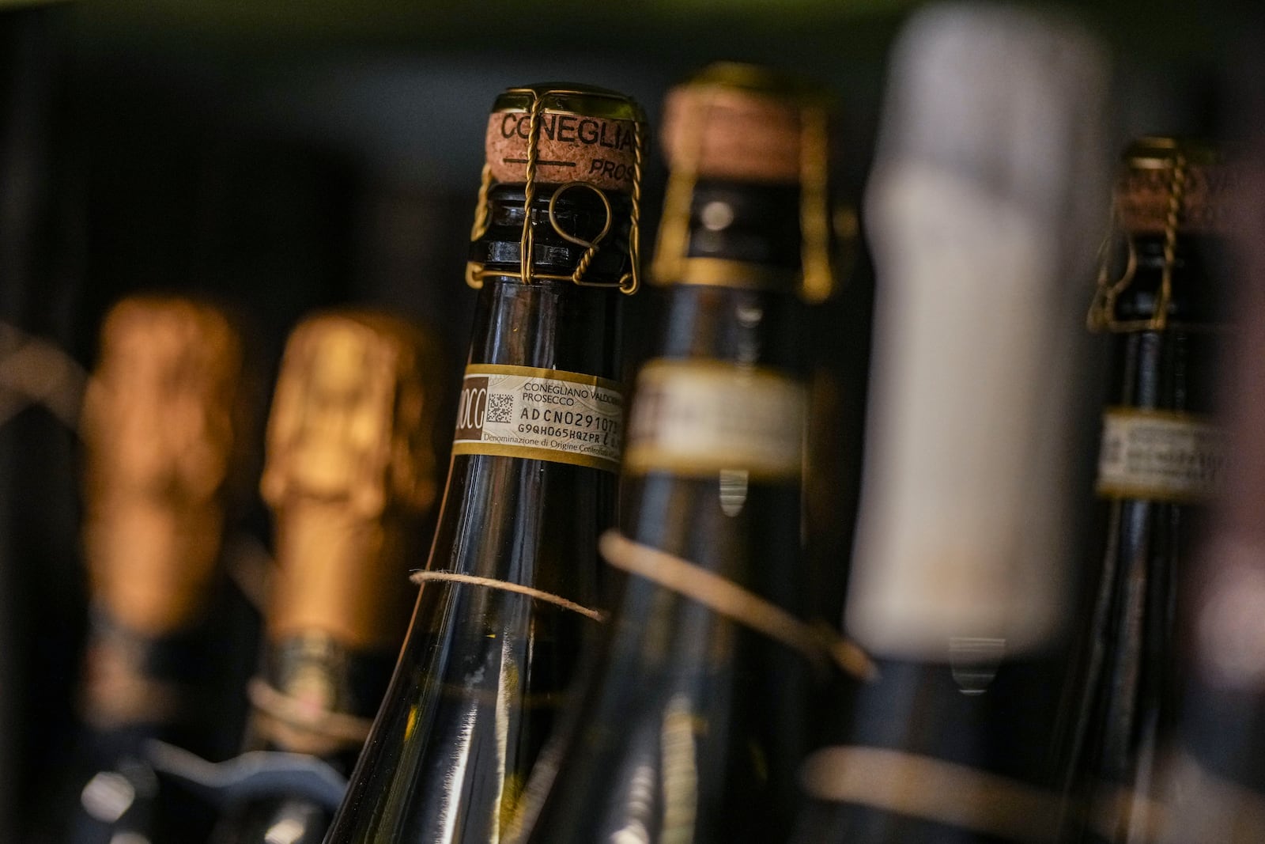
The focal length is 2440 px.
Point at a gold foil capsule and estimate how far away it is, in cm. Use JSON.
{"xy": [160, 458], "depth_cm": 58.5}
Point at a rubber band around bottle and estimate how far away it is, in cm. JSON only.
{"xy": [735, 603], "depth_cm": 47.6}
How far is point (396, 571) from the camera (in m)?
0.52
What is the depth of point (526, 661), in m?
0.46
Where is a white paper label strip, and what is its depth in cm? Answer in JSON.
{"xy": [716, 420], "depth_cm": 45.6}
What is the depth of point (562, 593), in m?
0.45
